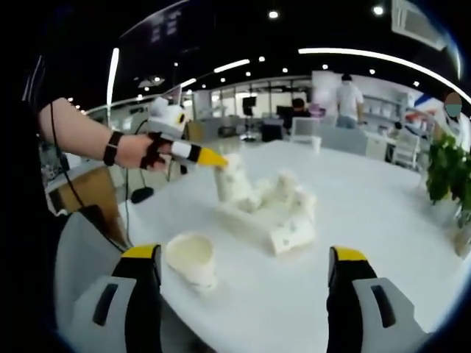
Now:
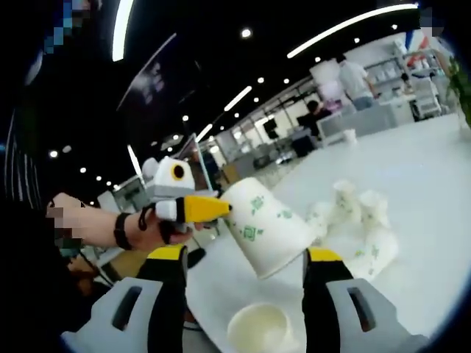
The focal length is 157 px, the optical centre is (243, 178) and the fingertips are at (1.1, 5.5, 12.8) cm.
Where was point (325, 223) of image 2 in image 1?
[261, 195]
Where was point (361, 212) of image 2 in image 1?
[293, 198]
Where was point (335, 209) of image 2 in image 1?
[273, 188]
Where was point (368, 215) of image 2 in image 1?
[297, 202]
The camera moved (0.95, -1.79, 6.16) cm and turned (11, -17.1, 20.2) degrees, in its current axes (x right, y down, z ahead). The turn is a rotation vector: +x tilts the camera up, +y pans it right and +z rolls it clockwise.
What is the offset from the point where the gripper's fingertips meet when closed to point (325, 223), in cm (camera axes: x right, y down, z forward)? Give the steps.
In image 1: (261, 195)
Lens distortion: too large to triangulate
Depth ~ 27.5 cm
Right of the camera ~ 16.4 cm
Down from the camera ~ 8.9 cm
From the fingertips = (right, down, depth) - fingertips = (16.4, 8.9, 27.5) - (1.1, 5.5, 12.8) = (15.3, 3.4, 14.7) cm
If I closed now, would that point be between the fingertips? no
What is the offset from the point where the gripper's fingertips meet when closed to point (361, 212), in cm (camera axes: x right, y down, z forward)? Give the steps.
In image 1: (293, 198)
Lens distortion: too large to triangulate
Depth ~ 22.7 cm
Right of the camera ~ 22.0 cm
Down from the camera ~ 6.4 cm
From the fingertips = (right, down, depth) - fingertips = (22.0, 6.4, 22.7) - (1.1, 5.5, 12.8) = (20.9, 0.9, 9.9) cm
If I closed now, would that point be between the fingertips? no
